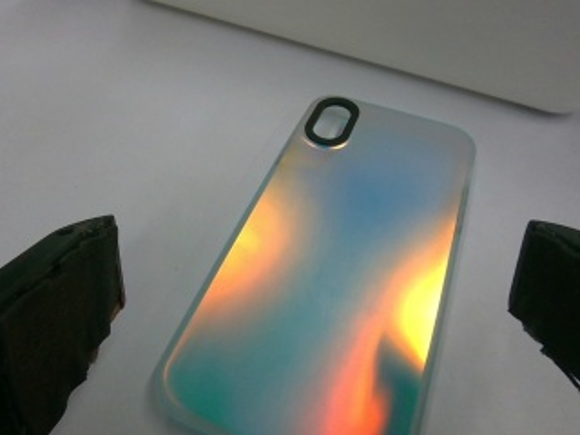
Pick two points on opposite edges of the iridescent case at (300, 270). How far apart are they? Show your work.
Physical size ≈ 7.9 cm
Edges: (222, 255), (440, 298)
Size in pixels = √((440 - 222)² + (298 - 255)²) = 222 px
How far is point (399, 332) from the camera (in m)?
0.131
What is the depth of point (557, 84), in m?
0.174
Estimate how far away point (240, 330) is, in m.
0.129
